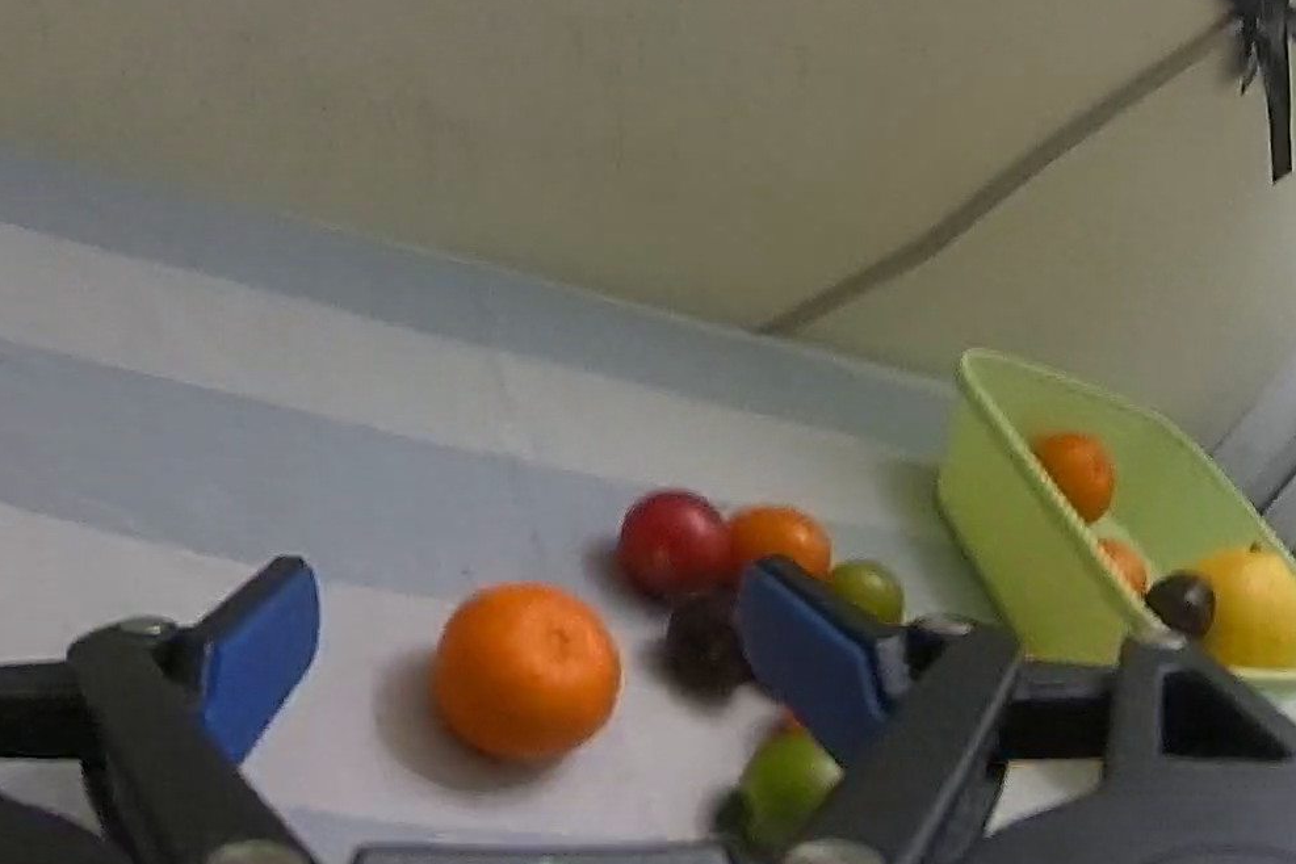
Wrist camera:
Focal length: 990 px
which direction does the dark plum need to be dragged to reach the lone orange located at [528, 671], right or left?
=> left
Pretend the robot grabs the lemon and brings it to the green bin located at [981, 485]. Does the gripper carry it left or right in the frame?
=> left
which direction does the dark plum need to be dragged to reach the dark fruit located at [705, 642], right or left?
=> left
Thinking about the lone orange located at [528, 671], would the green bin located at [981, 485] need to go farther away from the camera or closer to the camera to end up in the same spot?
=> closer
